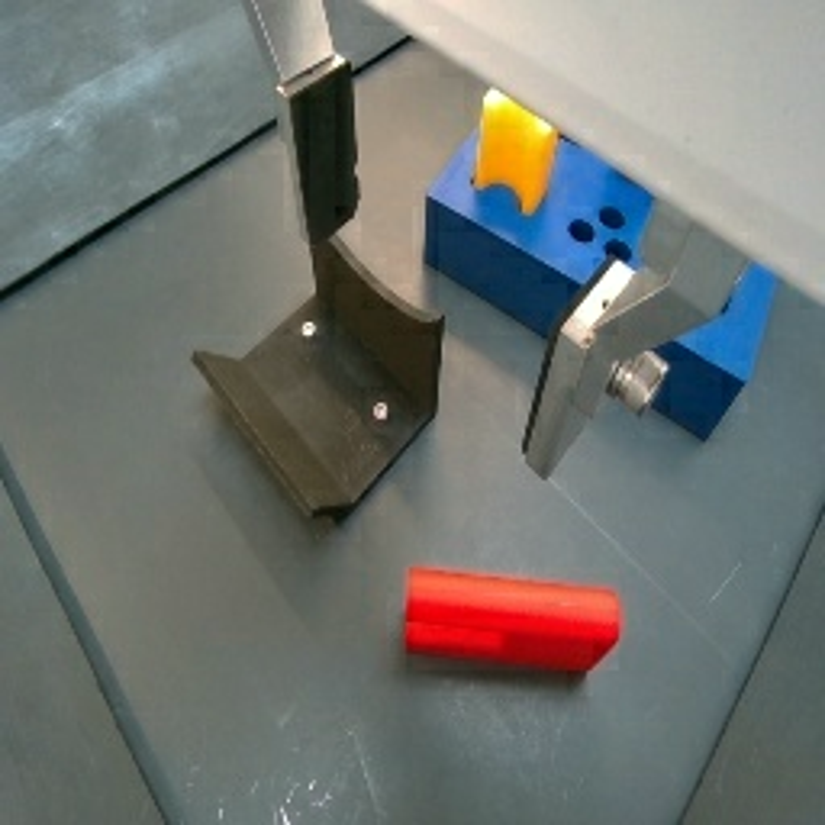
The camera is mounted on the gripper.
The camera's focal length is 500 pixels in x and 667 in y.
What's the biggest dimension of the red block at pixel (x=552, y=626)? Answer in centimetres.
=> about 10 centimetres
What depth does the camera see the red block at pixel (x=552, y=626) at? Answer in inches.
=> about 9 inches
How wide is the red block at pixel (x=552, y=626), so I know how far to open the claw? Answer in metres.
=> about 0.04 metres
